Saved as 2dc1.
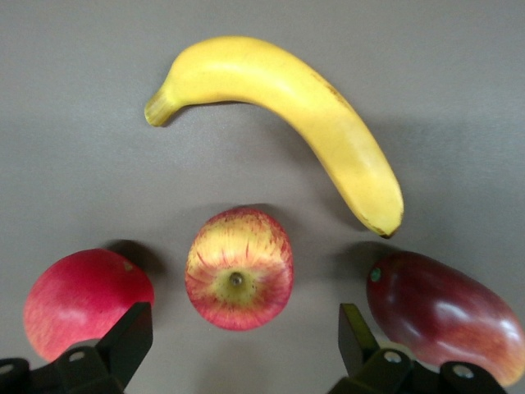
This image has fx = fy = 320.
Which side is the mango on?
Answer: right
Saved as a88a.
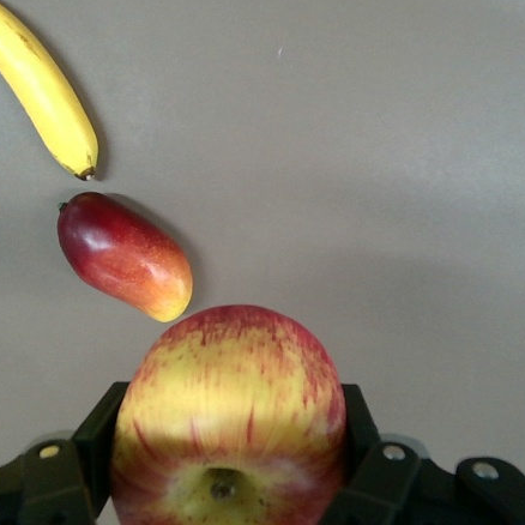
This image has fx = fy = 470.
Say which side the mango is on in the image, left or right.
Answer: left
